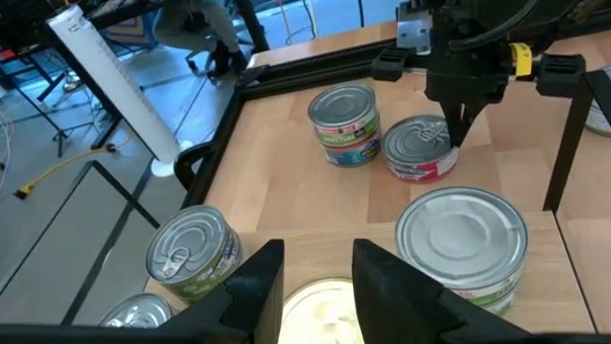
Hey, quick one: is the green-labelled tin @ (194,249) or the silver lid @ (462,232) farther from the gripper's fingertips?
green-labelled tin
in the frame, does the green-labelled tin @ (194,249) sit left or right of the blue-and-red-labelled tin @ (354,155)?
left
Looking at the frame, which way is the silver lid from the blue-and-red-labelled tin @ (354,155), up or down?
down
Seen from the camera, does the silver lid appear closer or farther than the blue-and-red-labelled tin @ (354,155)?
closer
